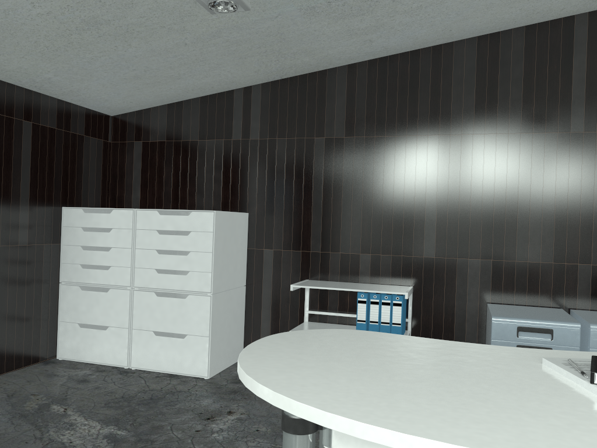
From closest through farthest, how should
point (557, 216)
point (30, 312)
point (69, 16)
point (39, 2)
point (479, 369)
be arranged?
point (479, 369) → point (39, 2) → point (69, 16) → point (557, 216) → point (30, 312)

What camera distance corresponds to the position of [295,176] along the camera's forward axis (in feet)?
13.2

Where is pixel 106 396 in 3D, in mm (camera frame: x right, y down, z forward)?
(-1183, 1064, 3194)

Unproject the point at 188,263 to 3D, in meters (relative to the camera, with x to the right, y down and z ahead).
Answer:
(-0.77, 0.28, 3.61)

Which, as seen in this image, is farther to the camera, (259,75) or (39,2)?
(259,75)

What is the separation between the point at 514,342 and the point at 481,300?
0.62 meters

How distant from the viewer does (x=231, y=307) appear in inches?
153

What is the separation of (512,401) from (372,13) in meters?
2.61

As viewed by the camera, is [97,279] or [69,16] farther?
[97,279]

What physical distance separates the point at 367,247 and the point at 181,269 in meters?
1.36

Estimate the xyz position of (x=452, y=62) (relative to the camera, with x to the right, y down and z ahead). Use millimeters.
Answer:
(1105, -1155, 3705)

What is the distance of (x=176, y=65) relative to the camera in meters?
3.55

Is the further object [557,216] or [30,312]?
[30,312]

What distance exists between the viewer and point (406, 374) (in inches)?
49.4

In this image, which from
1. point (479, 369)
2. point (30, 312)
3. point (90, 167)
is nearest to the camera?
point (479, 369)

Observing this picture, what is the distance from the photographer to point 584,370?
4.20 ft

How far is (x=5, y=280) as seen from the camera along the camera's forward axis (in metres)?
3.52

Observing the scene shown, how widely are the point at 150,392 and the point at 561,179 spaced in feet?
9.96

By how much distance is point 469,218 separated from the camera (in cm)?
363

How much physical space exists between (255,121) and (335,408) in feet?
11.0

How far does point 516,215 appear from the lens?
3.54m

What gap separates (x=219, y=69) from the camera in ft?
12.2

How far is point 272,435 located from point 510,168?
2337 millimetres
